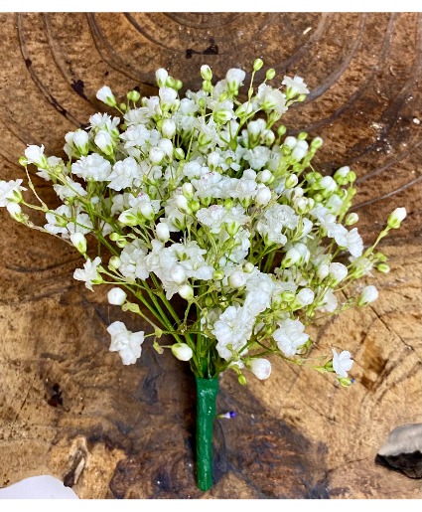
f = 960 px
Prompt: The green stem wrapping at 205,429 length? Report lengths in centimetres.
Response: 4.0 centimetres.

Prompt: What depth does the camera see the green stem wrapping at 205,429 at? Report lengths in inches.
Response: 13.6 inches.

